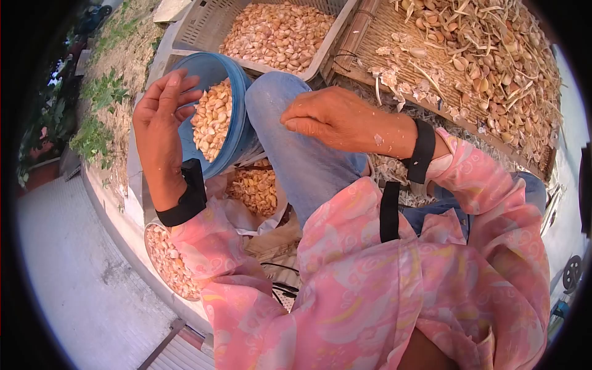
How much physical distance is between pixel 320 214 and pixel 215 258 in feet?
0.635

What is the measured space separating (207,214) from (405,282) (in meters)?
0.248

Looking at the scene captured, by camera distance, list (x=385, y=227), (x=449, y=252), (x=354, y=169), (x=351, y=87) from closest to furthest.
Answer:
(x=449, y=252) → (x=385, y=227) → (x=354, y=169) → (x=351, y=87)

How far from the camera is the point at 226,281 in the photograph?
0.230 m

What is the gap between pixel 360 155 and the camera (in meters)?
0.479

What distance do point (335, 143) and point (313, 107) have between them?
0.142 feet

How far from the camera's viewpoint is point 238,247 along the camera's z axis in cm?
28.7

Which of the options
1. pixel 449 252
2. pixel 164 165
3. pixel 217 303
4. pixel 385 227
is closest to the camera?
pixel 164 165

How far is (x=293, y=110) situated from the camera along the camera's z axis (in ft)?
0.642

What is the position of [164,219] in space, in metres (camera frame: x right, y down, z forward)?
(-0.167, 0.035, 0.173)

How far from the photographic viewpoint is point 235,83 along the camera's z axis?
297 mm

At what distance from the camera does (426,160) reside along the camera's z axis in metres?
0.166

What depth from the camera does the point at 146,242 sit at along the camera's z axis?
0.511m

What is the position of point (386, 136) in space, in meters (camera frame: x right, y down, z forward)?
(0.077, -0.052, 0.170)

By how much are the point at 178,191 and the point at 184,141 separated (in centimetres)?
43.3

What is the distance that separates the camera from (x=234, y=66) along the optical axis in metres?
0.306

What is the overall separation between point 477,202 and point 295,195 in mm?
300

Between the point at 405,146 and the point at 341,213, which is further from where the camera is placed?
the point at 341,213

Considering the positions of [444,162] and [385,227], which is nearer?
[444,162]

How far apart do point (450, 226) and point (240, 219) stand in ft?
1.909

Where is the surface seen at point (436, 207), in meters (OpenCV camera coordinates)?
(0.259, 0.034, 0.316)

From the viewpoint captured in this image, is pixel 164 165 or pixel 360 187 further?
pixel 360 187

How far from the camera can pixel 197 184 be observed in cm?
22.4
